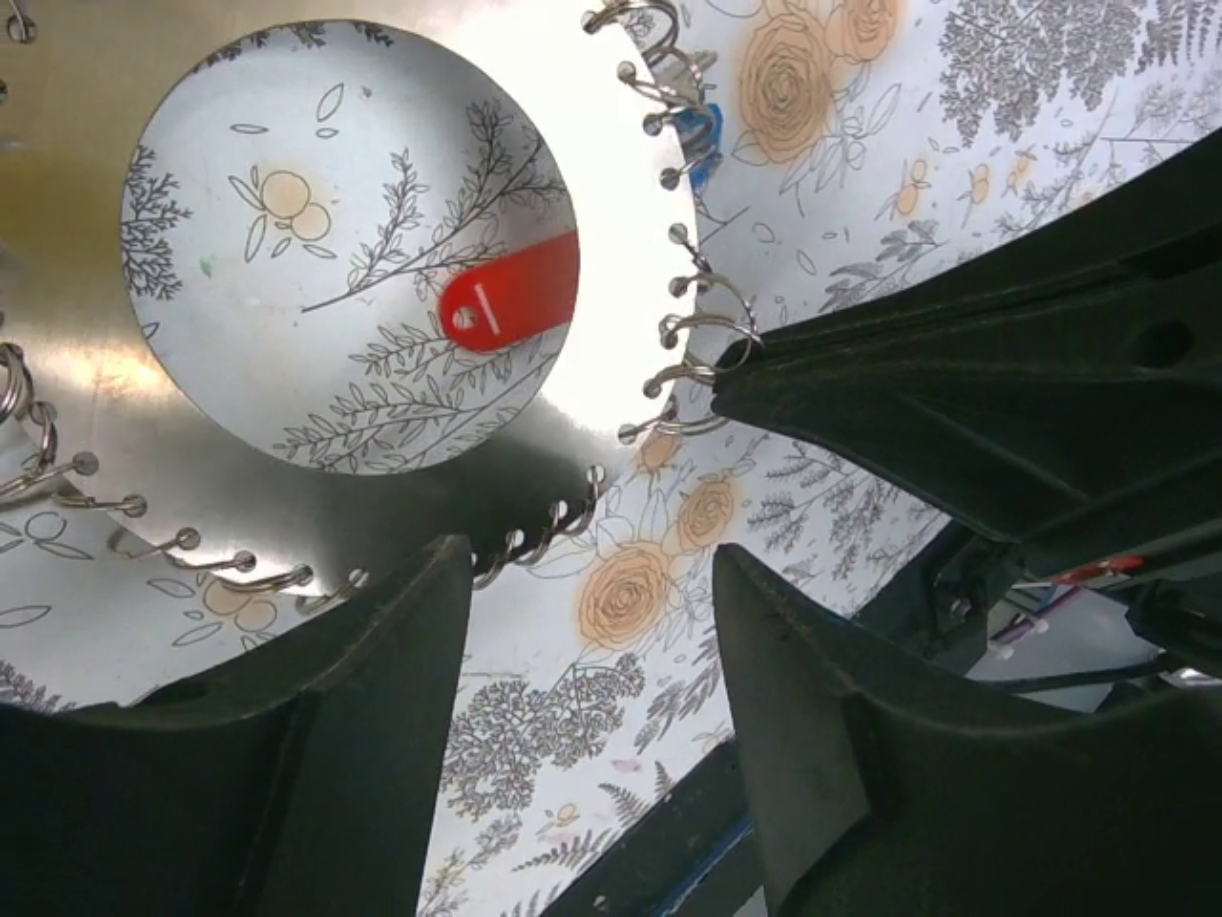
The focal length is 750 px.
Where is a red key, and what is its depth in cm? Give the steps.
Location: (516, 297)
Edges: (501, 259), (530, 336)
Span in pixels = sqrt((530 - 501)^2 + (336 - 259)^2) = 82 px
True span ≈ 2.0 cm
Distance from the camera = focal length * true span / span in pixels = 750 * 2.0 / 82 = 18.3 cm
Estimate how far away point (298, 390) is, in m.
0.176
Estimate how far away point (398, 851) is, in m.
0.098
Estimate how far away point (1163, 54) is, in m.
0.347
